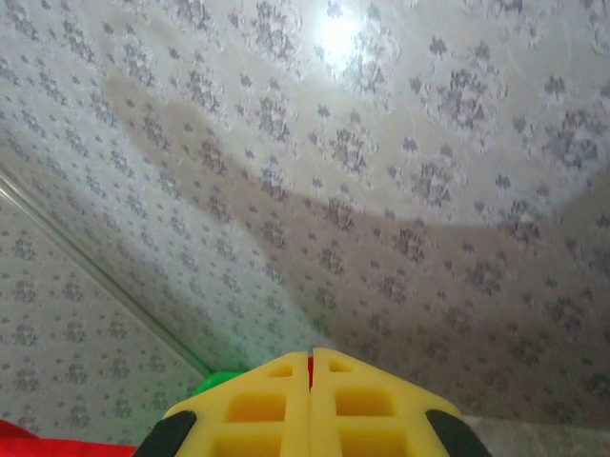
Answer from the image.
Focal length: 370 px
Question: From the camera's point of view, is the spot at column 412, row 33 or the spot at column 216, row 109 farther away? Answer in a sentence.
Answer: Between the spot at column 216, row 109 and the spot at column 412, row 33, the object deeper in the scene is the spot at column 216, row 109.

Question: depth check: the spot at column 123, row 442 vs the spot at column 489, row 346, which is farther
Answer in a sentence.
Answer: Checking the spot at column 123, row 442 against the spot at column 489, row 346, the farther from the camera turns out to be the spot at column 123, row 442.

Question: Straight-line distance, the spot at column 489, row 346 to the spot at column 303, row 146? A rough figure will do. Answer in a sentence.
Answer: The distance from the spot at column 489, row 346 to the spot at column 303, row 146 is 14 inches.

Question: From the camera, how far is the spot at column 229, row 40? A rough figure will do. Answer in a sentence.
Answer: The estimated depth of the spot at column 229, row 40 from the camera is 14 inches.

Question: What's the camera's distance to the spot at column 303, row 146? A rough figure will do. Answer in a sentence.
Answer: The z-distance from the camera to the spot at column 303, row 146 is 15 inches.

